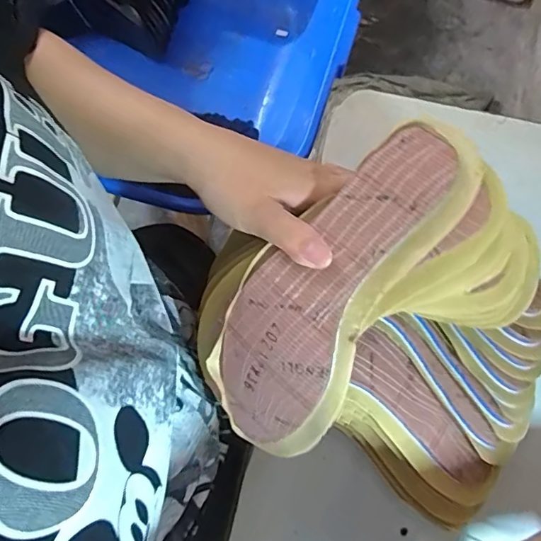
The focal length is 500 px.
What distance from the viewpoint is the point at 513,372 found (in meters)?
0.377

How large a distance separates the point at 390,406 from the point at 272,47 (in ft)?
1.983

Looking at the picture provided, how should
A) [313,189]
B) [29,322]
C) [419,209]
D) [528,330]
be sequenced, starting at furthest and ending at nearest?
[528,330]
[313,189]
[419,209]
[29,322]

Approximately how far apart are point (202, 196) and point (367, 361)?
0.171 m

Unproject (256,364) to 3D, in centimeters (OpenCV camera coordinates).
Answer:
(-0.9, 6.0, 32.2)

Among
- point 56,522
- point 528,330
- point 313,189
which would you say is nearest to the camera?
point 56,522

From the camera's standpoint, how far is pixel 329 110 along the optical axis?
53.3cm

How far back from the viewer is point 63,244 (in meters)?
0.239

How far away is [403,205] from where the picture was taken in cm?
30.2

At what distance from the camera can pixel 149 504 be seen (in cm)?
24.3

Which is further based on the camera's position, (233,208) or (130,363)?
(233,208)

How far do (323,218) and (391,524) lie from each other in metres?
0.262

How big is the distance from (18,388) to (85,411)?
29mm

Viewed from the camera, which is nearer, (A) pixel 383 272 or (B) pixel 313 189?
(A) pixel 383 272

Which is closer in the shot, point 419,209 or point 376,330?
point 419,209

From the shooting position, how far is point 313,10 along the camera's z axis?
0.748 m

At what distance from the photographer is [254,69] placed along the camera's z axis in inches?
30.61

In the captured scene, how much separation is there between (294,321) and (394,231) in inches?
3.15

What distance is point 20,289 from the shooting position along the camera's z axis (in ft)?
0.749

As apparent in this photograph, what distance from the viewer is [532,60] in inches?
57.38

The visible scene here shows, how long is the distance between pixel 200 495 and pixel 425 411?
0.621 feet

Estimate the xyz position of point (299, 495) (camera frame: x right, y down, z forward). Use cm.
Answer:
(2.4, 18.6, 41.8)

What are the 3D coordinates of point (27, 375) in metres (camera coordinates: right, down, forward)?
(-0.096, 0.042, 0.200)
